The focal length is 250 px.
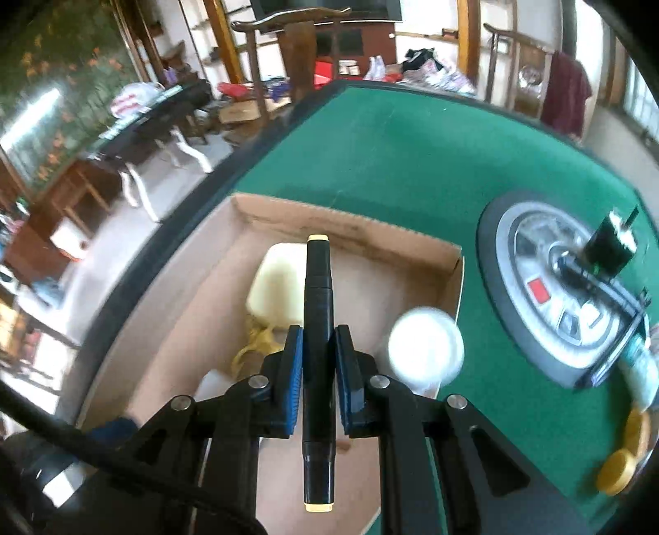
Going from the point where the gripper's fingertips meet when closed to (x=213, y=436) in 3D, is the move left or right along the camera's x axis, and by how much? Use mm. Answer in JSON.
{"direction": "left", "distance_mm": 28}

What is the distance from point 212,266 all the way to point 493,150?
0.369 meters

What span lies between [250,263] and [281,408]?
0.480 ft

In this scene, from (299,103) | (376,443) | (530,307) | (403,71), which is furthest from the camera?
(403,71)

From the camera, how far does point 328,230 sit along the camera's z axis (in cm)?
18.1

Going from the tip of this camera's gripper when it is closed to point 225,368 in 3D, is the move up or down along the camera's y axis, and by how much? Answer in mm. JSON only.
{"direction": "down", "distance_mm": 28}

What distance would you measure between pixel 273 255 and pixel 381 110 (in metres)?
0.336

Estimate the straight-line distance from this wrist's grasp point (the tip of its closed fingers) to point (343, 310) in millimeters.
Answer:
40

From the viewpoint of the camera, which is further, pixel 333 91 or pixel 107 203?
pixel 107 203

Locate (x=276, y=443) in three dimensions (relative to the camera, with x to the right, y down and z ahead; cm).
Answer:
(-2.4, 10.0, 12.3)

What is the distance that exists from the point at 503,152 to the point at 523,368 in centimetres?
28.6

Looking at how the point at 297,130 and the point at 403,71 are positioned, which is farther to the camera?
the point at 403,71

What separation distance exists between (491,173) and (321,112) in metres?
0.279

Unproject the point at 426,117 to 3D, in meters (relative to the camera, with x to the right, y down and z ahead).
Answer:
(0.171, -0.244, 0.319)

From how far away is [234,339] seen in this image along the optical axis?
6.49 inches

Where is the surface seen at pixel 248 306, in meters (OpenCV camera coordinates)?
(-0.043, 0.021, 0.154)

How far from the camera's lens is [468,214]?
20.0 centimetres

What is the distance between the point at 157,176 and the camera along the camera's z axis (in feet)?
6.200

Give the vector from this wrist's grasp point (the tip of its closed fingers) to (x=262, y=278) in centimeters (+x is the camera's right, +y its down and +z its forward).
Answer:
(-3.6, -3.3, 3.2)

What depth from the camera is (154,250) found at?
23.5 cm

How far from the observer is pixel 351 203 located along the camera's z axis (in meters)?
0.227

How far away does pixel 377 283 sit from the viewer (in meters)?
0.170

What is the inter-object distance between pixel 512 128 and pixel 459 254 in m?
0.375

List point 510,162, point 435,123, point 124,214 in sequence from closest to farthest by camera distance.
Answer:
point 510,162 → point 435,123 → point 124,214

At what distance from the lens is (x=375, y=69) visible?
1.260 meters

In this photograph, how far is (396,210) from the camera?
0.214m

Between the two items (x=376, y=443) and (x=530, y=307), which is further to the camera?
(x=530, y=307)
